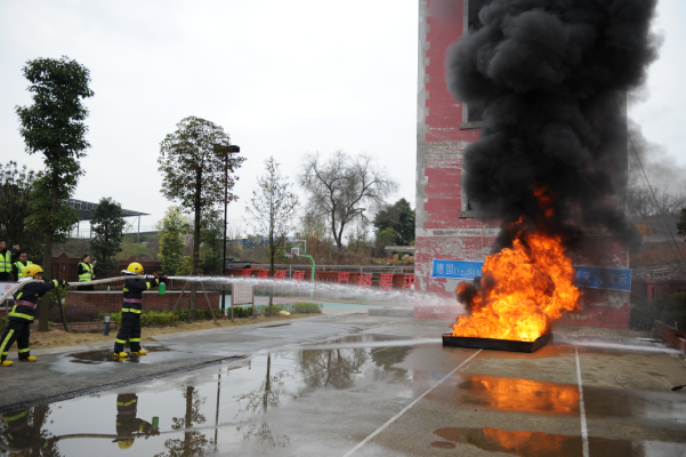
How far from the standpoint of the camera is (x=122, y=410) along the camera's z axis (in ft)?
18.0

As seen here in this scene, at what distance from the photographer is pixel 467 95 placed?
13.3 meters

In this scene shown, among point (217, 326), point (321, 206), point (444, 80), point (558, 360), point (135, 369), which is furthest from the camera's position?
point (321, 206)

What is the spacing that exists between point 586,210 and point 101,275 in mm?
26926

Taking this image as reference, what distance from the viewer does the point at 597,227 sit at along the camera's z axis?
1415cm

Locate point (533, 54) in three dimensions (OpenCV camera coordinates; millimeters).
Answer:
(4533, -4139, 11047)

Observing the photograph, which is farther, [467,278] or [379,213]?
[379,213]

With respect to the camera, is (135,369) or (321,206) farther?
(321,206)

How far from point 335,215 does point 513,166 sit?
35.1m

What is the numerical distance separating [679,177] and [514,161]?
15.2ft

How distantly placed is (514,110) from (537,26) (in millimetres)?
1982

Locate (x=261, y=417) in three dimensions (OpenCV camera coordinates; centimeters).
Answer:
(-93, 217, 533)

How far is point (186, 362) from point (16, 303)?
9.44 feet

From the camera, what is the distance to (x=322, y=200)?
152 ft

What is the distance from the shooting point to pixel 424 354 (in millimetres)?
9648

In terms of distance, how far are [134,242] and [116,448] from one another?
62.7 meters

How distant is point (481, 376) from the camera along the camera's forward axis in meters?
7.62

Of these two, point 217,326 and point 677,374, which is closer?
point 677,374

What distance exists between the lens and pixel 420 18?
1752 centimetres

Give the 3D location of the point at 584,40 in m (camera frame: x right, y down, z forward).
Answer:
(6.15, -4.77, 11.80)

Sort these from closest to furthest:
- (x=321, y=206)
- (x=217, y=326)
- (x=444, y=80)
(x=217, y=326)
(x=444, y=80)
(x=321, y=206)

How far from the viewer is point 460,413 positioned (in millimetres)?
5605

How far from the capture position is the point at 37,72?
10.5 meters
